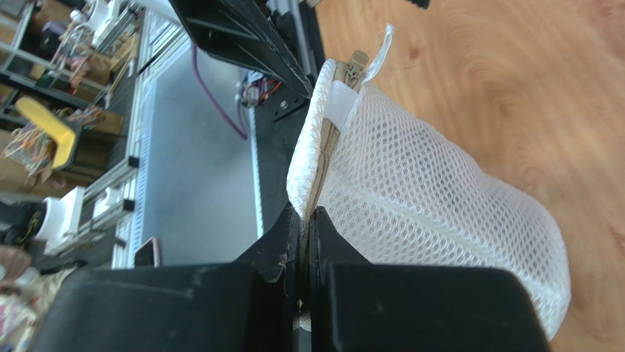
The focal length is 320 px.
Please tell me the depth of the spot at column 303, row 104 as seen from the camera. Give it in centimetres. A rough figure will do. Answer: 45 cm
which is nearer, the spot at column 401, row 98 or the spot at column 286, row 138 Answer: the spot at column 401, row 98
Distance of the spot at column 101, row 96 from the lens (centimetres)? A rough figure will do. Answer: 318 cm
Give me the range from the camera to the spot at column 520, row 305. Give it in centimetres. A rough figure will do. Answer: 3 cm
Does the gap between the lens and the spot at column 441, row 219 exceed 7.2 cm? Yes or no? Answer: yes
